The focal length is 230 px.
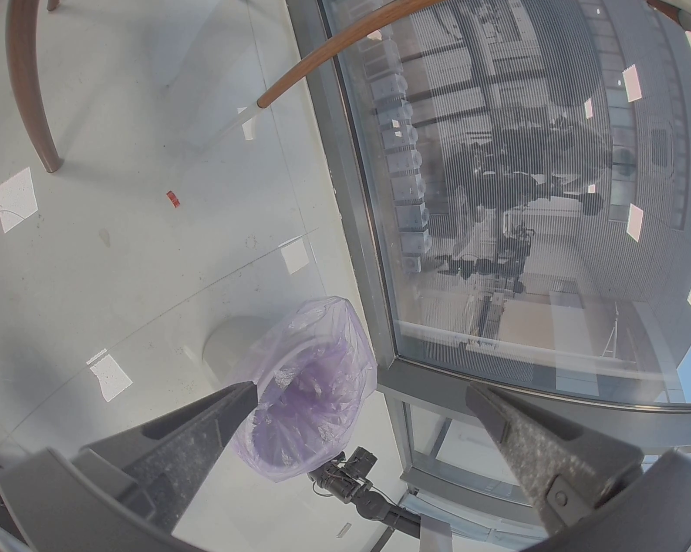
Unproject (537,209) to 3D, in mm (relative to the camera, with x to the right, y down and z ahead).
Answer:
(465, -165, 431)

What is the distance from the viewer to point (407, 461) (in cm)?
146.9

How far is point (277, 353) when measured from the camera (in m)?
0.275

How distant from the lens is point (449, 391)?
2.460 ft

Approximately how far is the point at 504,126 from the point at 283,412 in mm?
756

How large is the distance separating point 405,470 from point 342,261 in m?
1.980

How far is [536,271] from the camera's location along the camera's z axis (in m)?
0.490

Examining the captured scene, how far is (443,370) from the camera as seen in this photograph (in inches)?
32.97

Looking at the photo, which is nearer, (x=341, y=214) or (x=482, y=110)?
(x=482, y=110)

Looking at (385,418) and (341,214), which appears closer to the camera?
(341,214)

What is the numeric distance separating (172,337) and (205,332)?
6.7 cm

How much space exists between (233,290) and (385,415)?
3.597ft

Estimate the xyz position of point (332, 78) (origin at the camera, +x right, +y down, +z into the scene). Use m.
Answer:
(-0.043, -0.583, 0.539)

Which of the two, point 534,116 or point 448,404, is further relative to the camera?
point 448,404

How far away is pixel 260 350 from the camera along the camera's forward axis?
0.282m

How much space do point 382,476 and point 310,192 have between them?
1742mm

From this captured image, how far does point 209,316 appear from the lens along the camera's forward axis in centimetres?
41.1

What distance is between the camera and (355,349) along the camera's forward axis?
0.382 metres

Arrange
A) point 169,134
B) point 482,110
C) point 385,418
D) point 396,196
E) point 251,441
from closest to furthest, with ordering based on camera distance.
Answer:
point 251,441
point 169,134
point 482,110
point 396,196
point 385,418

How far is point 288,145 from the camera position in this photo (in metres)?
0.514

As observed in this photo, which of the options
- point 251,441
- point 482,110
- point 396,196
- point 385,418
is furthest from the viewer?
point 385,418

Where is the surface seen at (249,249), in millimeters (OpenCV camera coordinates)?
(-208, -58, 469)

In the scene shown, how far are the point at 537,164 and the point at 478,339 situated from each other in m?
0.569
